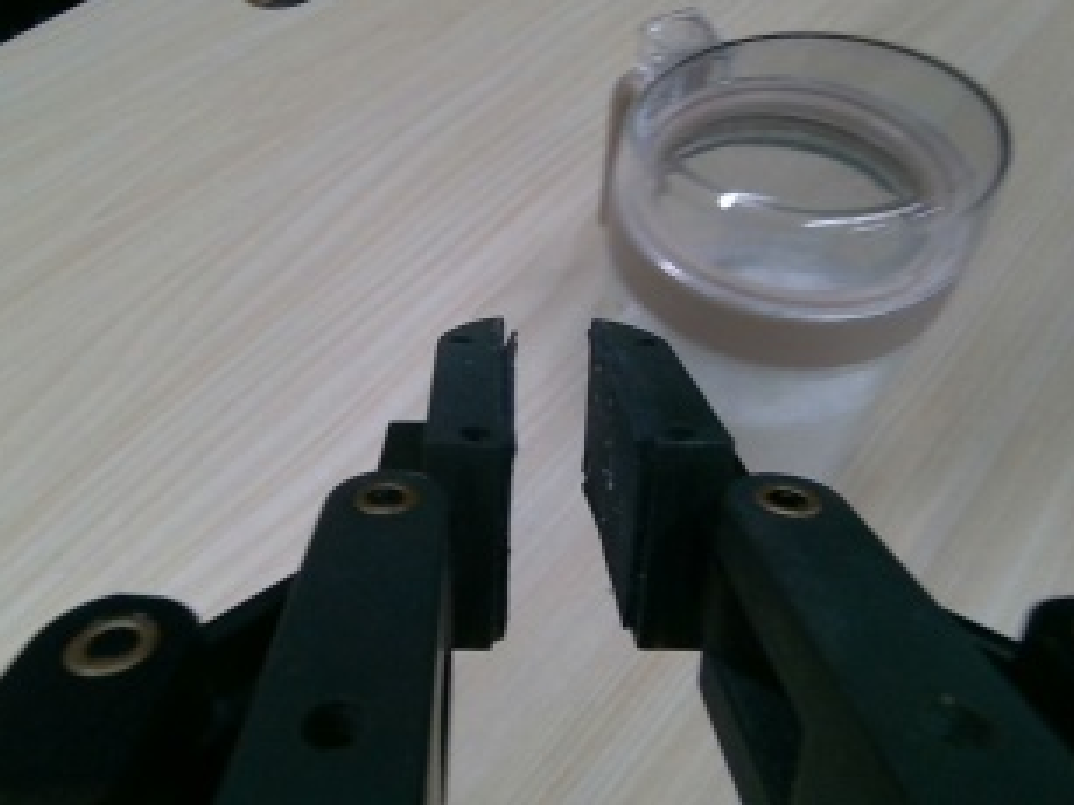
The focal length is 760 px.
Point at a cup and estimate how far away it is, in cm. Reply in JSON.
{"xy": [809, 155], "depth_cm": 19.1}
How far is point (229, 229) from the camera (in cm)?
31.0
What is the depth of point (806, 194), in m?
0.192
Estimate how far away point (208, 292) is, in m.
0.292
